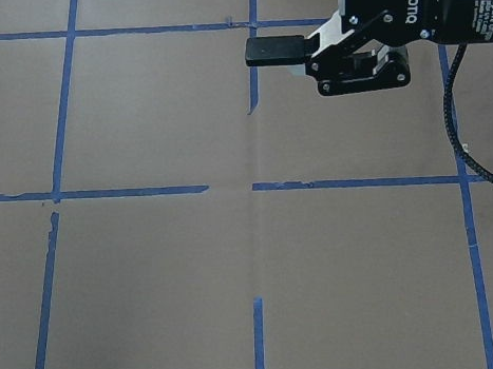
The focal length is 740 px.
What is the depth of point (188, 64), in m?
0.961
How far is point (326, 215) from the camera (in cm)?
86.4
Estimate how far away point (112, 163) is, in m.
0.907
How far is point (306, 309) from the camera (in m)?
0.821
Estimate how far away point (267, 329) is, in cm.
81.0
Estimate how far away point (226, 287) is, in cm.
83.5
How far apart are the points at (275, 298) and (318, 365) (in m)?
0.087
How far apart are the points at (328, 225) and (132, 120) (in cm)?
28.2
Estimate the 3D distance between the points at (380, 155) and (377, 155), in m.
0.004
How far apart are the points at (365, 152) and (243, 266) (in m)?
0.208
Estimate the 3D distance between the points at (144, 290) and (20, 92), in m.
0.323
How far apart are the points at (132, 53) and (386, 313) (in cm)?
47.3
